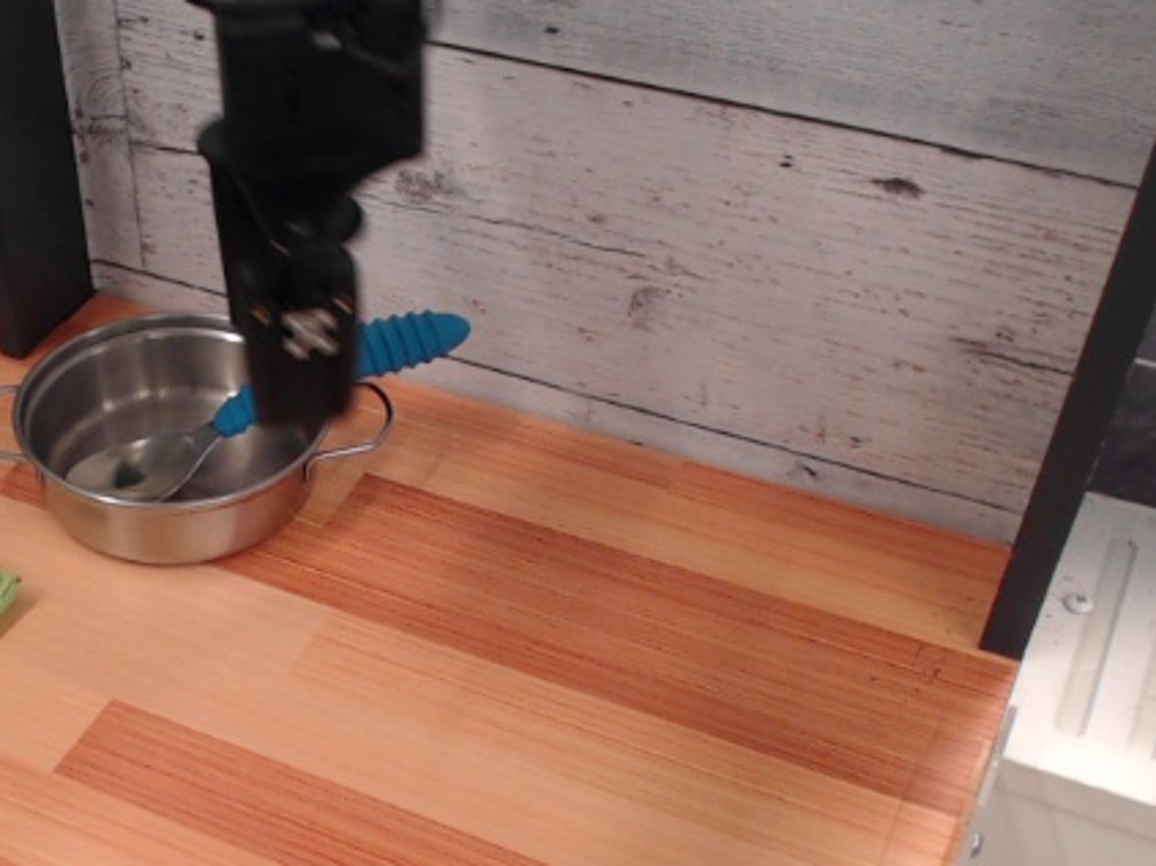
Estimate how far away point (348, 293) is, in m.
0.393
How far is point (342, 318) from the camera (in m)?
0.397
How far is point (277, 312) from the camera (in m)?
0.393
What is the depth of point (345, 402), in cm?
41.8
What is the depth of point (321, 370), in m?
0.416
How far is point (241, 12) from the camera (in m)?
0.371
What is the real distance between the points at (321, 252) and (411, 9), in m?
0.058
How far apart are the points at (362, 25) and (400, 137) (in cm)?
2.9
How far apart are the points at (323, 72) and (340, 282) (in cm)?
4.8
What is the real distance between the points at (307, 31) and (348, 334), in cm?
6.9
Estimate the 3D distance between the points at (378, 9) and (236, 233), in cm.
9.1
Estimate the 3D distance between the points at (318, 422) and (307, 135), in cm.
7.2
